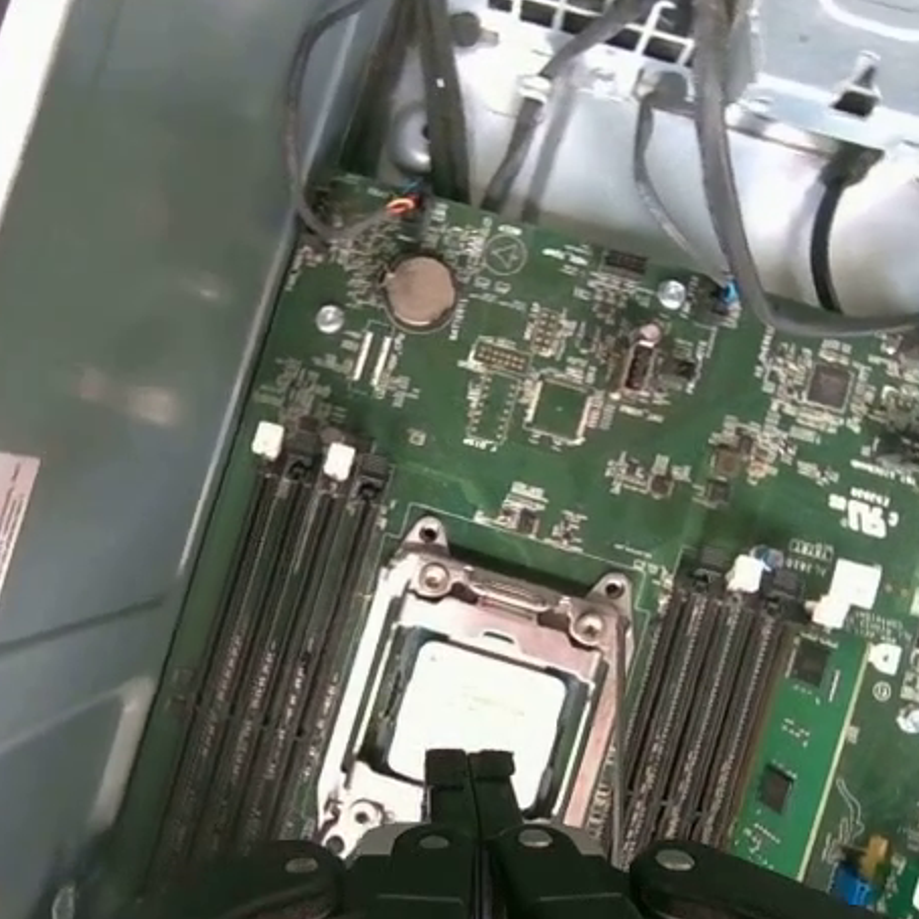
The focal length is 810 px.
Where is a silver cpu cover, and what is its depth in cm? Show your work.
Pixel: (474, 658)
Edges: (353, 676), (608, 749)
Size in the image = √((608 − 353)² + (749 − 676)²) = 265 px
True size ≈ 7.6 cm
Distance = focal length × true size ÷ size in the image = 810 × 7.6 ÷ 265 = 23.2 cm
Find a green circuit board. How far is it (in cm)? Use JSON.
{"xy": [820, 452], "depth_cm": 23.3}
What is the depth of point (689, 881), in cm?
10.3
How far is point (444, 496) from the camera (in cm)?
23.5
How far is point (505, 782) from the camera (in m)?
0.14
